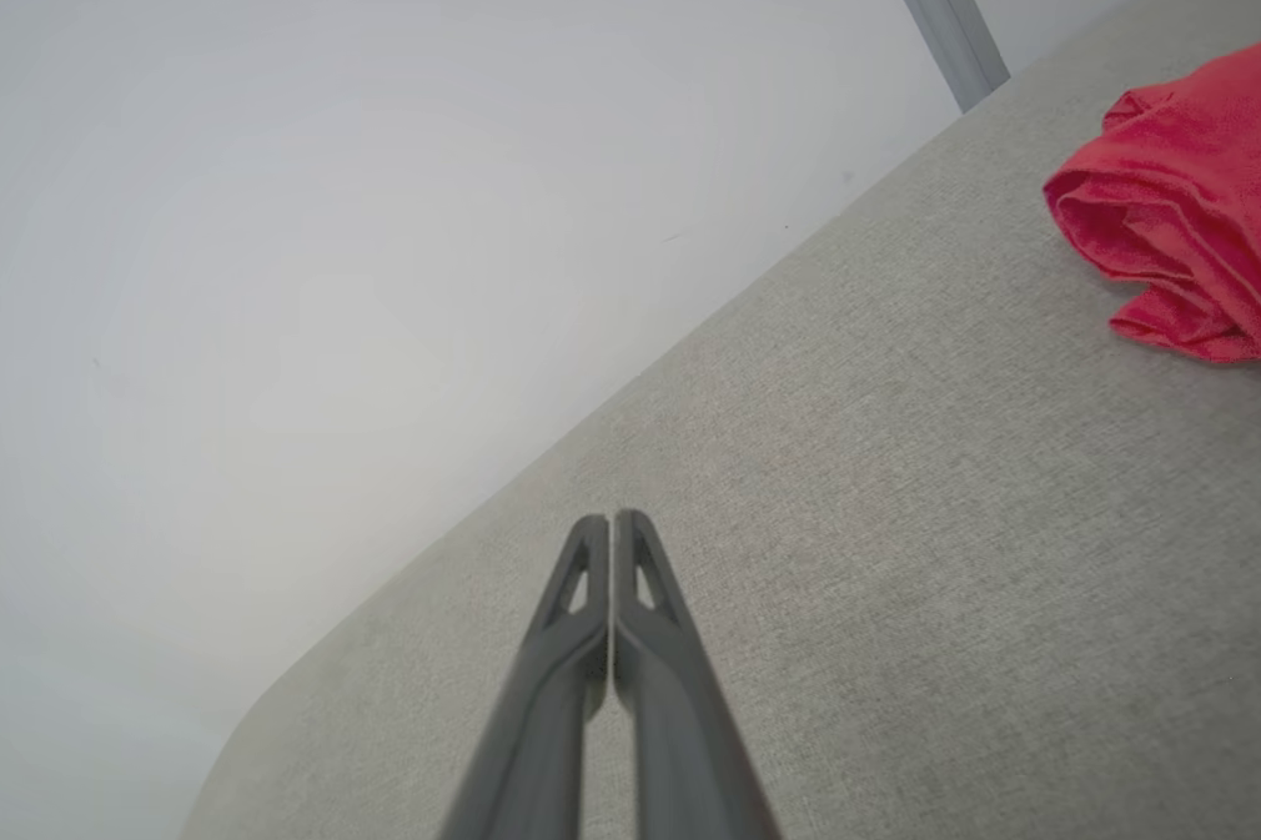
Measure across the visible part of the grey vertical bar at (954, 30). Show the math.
Real size ≈ 4.8 cm
Edges: (928, 44), (981, 17)
Apparent size = √((981 − 928)² + (44 − 17)²) = 59 px
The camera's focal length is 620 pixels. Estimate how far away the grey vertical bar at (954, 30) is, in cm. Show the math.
Distance = focal length × real size ÷ apparent size = 620 × 4.8 ÷ 59 = 50.4 cm
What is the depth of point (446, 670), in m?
0.354
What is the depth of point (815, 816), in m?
0.172
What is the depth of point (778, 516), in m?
0.246
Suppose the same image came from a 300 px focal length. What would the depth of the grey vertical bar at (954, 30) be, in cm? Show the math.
Distance = focal length × real size ÷ apparent size = 300 × 4.8 ÷ 59 = 24.4 cm
